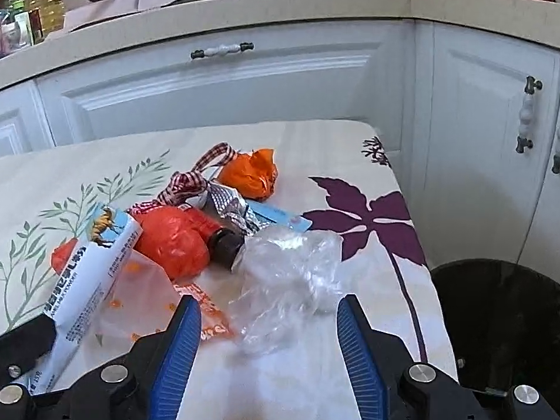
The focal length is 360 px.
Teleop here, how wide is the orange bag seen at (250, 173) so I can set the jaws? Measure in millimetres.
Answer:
roughly 46 millimetres
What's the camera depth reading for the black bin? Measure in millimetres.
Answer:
roughly 430 millimetres
